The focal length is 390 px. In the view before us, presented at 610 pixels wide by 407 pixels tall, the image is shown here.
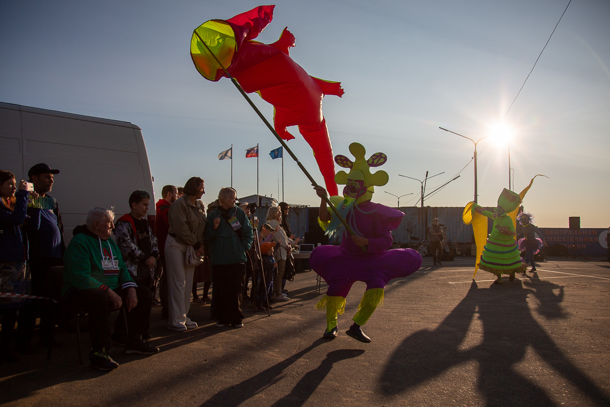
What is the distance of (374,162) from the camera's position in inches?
189

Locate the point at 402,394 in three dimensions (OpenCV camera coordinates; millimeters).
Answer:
(766, 1491, 3035)

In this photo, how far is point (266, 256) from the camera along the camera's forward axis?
681 cm

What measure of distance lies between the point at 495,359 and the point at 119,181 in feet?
18.2

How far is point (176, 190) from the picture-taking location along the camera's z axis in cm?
627

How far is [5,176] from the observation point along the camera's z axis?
13.1 feet

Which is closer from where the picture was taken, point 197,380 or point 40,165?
point 197,380

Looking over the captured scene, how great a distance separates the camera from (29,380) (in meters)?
3.31

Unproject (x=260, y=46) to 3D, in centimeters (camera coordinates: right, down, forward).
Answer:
(-50, -177, 437)

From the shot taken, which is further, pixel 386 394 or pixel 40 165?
pixel 40 165

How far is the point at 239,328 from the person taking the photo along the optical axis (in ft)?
16.9

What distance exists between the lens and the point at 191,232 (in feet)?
16.6

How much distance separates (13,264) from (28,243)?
0.93 ft

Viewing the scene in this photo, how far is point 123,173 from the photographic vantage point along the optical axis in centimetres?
609

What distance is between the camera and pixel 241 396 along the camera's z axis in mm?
2982

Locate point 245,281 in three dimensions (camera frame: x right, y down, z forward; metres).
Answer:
(-1.02, 1.33, 6.62)

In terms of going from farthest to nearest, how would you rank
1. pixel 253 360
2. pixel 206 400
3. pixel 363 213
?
1. pixel 363 213
2. pixel 253 360
3. pixel 206 400

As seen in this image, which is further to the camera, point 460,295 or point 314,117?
point 460,295

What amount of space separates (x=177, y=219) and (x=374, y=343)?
2841 mm

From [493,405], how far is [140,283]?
3.73 m

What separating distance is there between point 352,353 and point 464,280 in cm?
721

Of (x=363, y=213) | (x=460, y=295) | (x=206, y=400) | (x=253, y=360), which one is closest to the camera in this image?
(x=206, y=400)

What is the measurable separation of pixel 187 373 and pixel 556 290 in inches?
310
